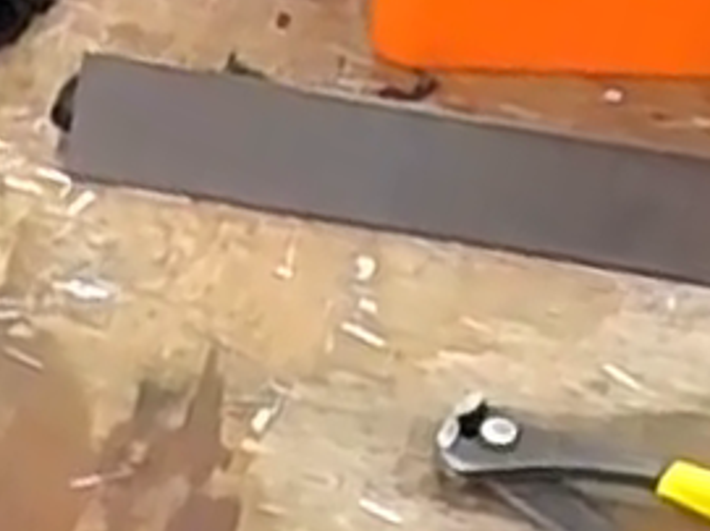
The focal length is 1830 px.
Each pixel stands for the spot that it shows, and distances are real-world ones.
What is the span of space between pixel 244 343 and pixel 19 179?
96 millimetres

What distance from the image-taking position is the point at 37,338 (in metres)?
0.518

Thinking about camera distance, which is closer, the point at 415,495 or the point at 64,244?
the point at 415,495

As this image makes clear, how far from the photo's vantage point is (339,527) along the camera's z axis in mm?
480

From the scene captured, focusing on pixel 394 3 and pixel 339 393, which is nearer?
pixel 339 393

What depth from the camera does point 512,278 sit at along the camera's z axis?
1.795ft

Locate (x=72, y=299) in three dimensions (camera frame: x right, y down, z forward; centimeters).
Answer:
(-8.2, 1.0, 53.0)

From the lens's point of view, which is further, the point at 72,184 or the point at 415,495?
the point at 72,184

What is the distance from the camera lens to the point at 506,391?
1.698 ft

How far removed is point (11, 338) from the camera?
0.518 meters

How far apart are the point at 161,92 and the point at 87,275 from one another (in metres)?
0.068

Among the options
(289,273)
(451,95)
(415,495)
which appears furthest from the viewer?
(451,95)

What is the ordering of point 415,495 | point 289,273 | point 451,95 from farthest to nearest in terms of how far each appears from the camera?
point 451,95, point 289,273, point 415,495

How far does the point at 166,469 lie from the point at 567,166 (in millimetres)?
156

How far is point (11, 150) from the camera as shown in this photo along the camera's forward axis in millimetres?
574

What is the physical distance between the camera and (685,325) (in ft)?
1.769

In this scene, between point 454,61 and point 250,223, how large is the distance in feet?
0.323

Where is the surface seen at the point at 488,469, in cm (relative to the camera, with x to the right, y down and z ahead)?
(3.6, 5.5, 48.7)

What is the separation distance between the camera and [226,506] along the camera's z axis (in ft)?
1.574

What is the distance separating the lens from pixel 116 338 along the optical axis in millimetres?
520

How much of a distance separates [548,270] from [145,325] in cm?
12.2

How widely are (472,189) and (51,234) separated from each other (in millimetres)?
128

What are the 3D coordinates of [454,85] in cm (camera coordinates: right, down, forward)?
(3.3, -5.9, 60.8)
